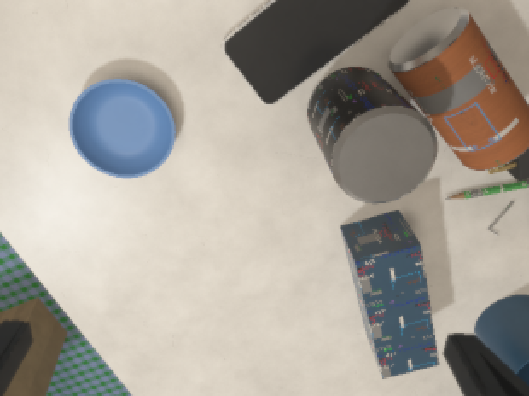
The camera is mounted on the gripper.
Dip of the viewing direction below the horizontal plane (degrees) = 61
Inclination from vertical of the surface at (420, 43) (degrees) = 0
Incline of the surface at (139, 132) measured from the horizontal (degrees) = 0
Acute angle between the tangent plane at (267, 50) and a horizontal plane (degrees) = 0
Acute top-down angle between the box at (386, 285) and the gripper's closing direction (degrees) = 72
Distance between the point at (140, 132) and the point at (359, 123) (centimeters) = 19.7
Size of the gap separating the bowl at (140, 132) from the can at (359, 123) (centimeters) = 11.4
